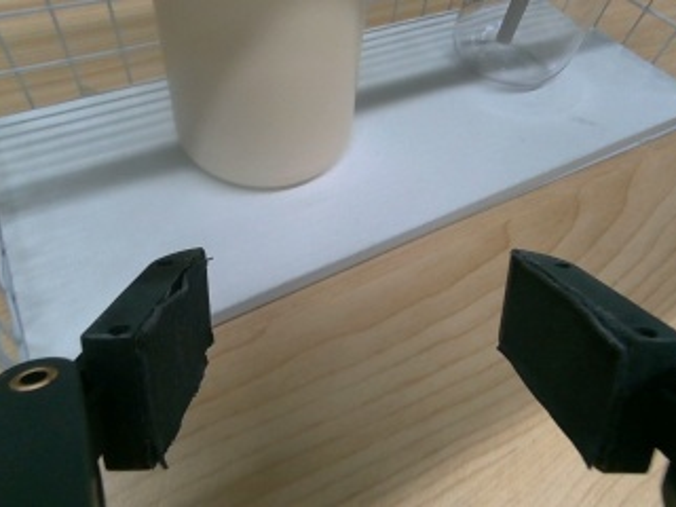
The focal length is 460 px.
1. Next: point (184,216) or point (520,231), which is closer to the camera?
That would be point (184,216).
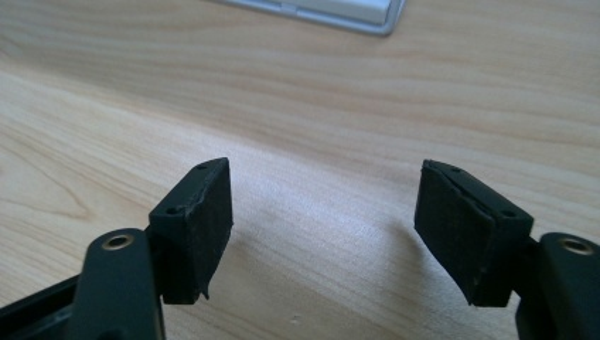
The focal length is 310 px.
2. Next: point (316,74) or point (276,153), which is closer to the camera?
That would be point (276,153).
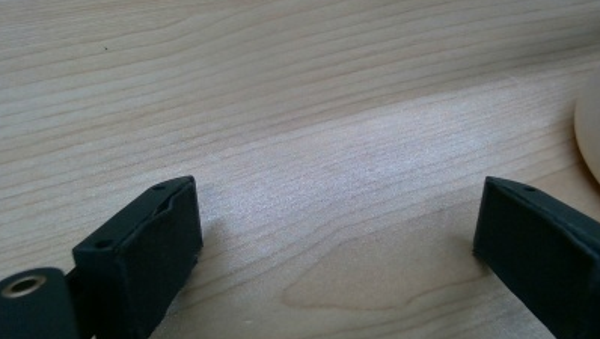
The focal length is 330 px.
3. Next: point (193,56) or point (244,296), which is closer to the camera?
That would be point (244,296).
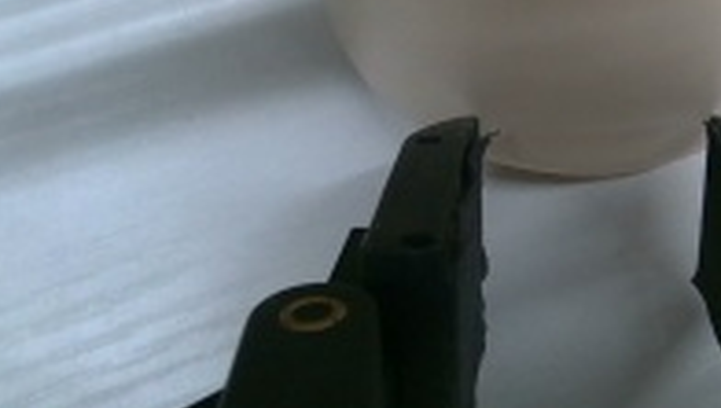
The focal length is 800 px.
4. Next: point (546,101) or point (79,170), which is closer to the camera?
That would be point (546,101).
